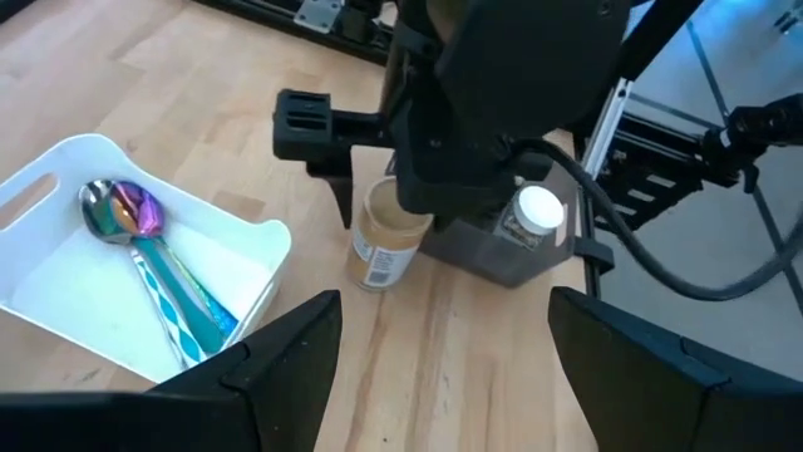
### Would a leftward swipe starting at the lid located at (536, 206), as seen by the camera, head toward the iridescent spoon located at (138, 211)?
yes

### Listing the lid located at (536, 206) and the iridescent spoon located at (138, 211) by position from left to right, someone accidentally reversed the order. Which ended up last, the lid located at (536, 206) or the iridescent spoon located at (138, 211)?
the iridescent spoon

